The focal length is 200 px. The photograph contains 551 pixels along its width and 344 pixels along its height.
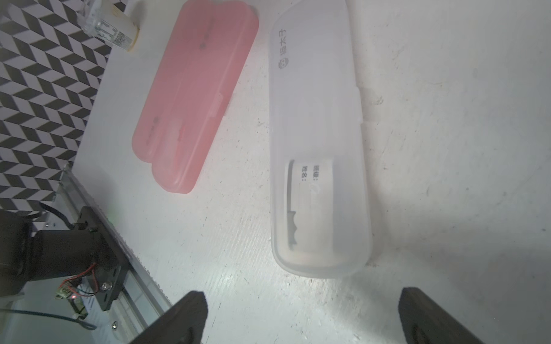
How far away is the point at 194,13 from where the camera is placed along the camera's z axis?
27.8 centimetres

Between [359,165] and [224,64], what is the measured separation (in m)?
0.177

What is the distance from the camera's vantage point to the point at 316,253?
0.142 m

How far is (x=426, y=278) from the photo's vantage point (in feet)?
0.366

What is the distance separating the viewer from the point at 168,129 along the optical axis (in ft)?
0.862

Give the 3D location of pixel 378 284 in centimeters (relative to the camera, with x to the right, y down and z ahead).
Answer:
(6.5, 6.6, 12.3)

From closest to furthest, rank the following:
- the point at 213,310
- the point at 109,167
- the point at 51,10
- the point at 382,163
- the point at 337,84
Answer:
1. the point at 382,163
2. the point at 337,84
3. the point at 213,310
4. the point at 109,167
5. the point at 51,10

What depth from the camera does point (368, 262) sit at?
0.422 ft

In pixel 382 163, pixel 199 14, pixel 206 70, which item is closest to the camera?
pixel 382 163

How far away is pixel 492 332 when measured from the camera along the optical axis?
0.095 meters

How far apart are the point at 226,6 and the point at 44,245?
14.00 inches

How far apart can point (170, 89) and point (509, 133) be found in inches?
12.85

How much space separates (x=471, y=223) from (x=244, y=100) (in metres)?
0.196

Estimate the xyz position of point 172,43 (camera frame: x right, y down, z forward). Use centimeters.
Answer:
(-14.6, -17.0, 29.9)

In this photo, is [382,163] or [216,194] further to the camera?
[216,194]

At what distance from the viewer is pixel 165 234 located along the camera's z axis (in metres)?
0.245

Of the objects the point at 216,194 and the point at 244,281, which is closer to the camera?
the point at 244,281

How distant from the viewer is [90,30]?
0.383m

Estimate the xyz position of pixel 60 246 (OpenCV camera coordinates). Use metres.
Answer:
(-0.285, 0.093, 0.278)

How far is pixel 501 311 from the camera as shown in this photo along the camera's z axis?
0.094m

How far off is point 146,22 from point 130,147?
221 mm

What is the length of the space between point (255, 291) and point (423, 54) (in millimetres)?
206

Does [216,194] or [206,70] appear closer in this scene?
[216,194]
